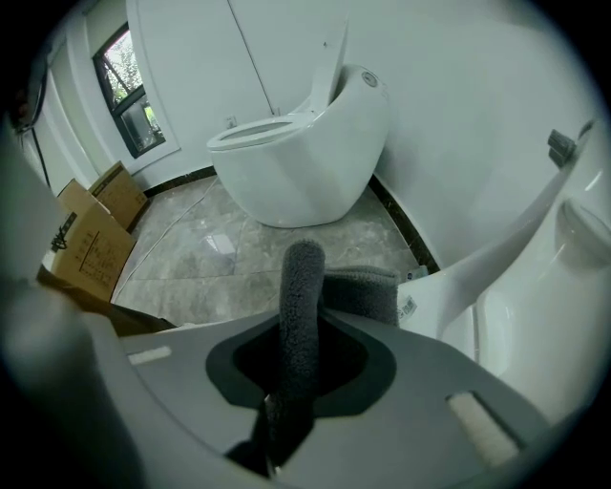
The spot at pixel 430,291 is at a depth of 123 millimeters.
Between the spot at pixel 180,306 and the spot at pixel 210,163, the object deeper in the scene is the spot at pixel 210,163.
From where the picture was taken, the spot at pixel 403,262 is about 560 millimeters away.
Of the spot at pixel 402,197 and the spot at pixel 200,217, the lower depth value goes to the spot at pixel 402,197.
